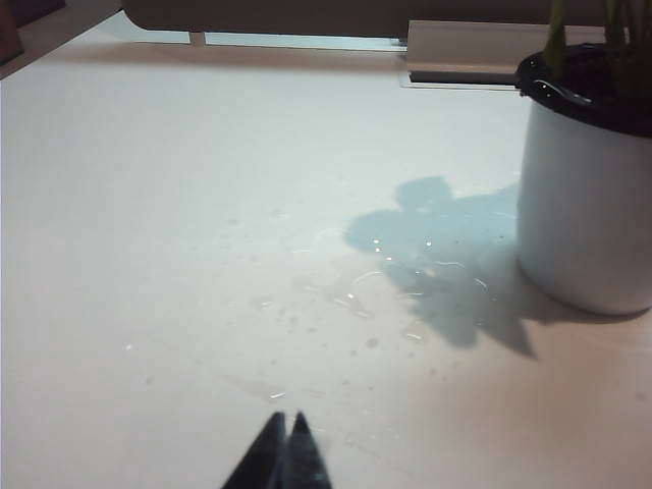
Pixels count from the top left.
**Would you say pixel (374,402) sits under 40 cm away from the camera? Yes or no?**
Yes.

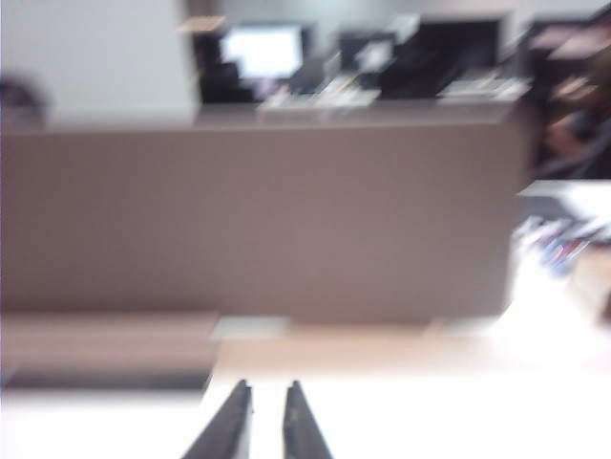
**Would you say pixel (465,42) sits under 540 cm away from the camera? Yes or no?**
Yes.

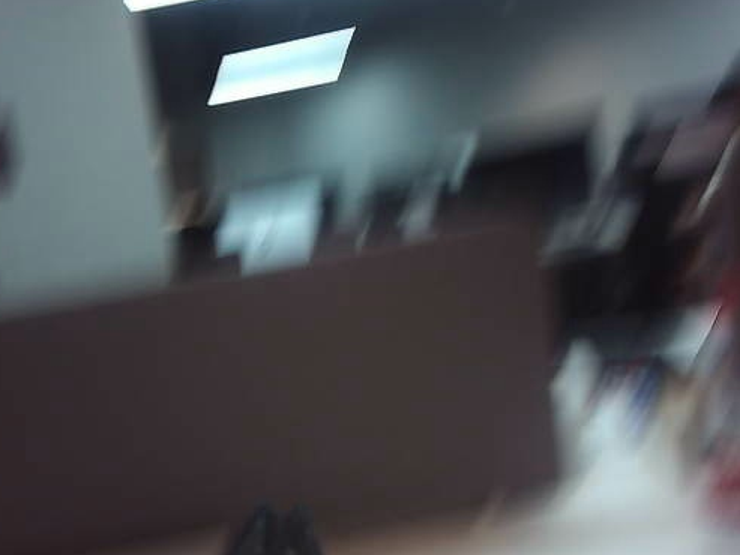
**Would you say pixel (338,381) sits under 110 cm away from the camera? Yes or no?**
Yes.

